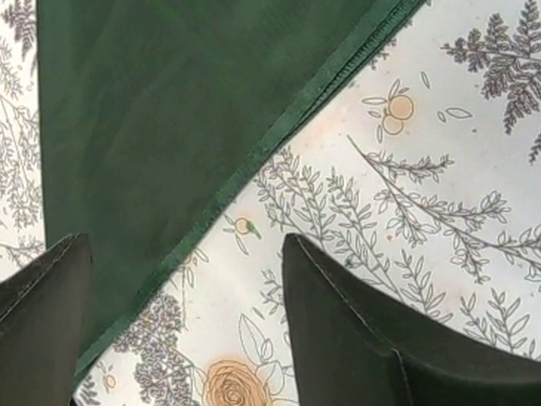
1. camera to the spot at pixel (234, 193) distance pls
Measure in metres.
0.285 meters.
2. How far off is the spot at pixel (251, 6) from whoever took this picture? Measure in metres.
0.269 meters.
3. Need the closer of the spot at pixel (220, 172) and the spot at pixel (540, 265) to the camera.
The spot at pixel (540, 265).
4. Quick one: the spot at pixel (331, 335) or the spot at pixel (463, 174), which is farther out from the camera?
The spot at pixel (463, 174).
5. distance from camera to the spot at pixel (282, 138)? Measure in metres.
0.268 meters.
